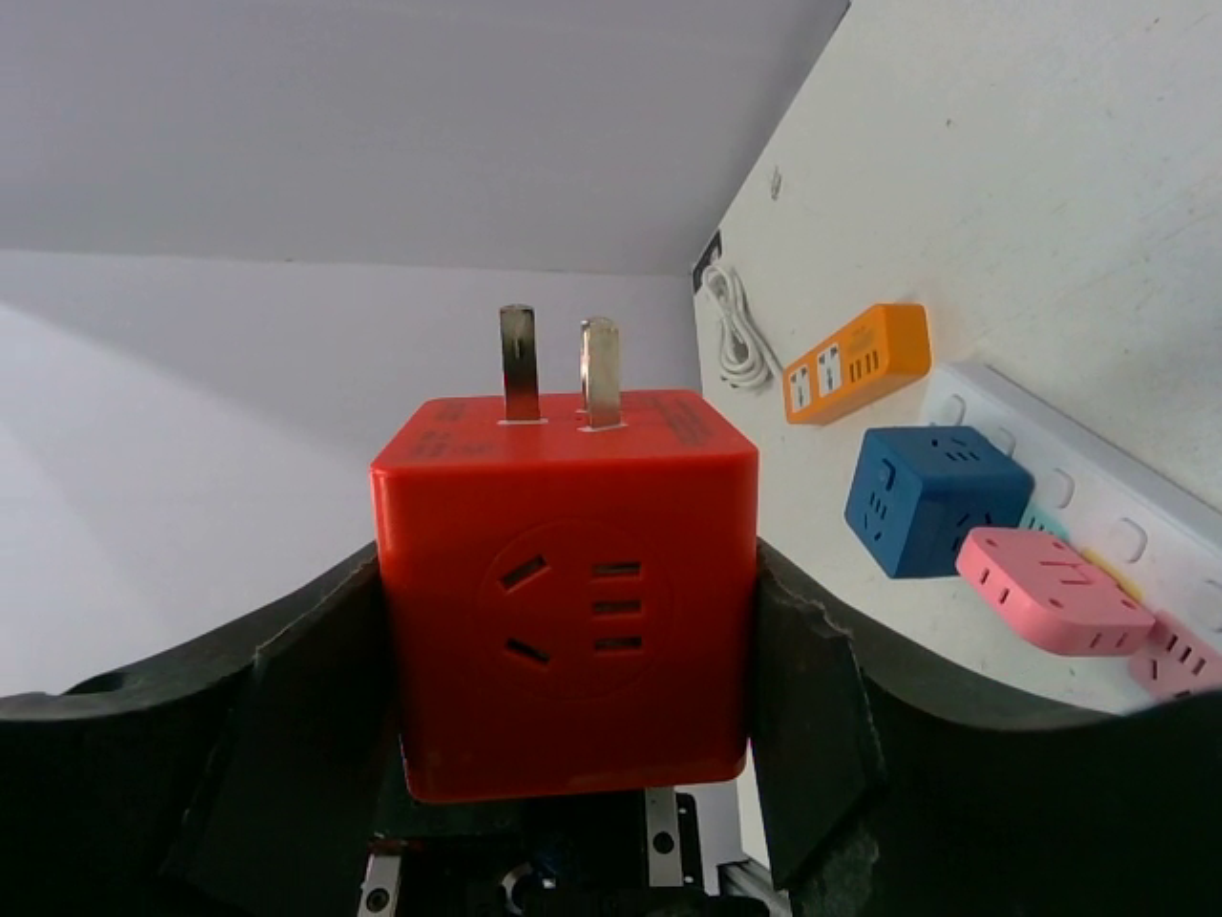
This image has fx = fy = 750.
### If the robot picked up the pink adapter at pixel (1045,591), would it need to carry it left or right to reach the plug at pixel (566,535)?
left

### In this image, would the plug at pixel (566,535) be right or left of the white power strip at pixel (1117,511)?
left

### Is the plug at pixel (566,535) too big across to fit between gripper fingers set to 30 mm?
Yes

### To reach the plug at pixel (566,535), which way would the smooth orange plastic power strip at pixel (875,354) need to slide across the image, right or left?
left

